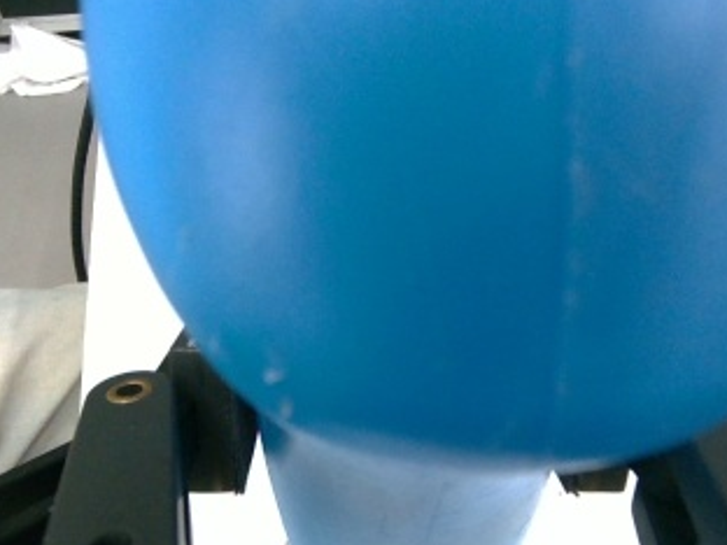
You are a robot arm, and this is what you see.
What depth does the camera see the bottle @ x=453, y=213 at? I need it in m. About 0.044 m from the camera.
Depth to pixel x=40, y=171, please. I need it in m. It's 1.360 m away.
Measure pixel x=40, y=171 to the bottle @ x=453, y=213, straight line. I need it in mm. My estimate is 1622 mm.
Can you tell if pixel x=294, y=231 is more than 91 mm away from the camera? Nope
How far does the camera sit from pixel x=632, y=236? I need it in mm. It's 46 mm away.
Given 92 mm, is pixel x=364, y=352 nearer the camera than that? Yep
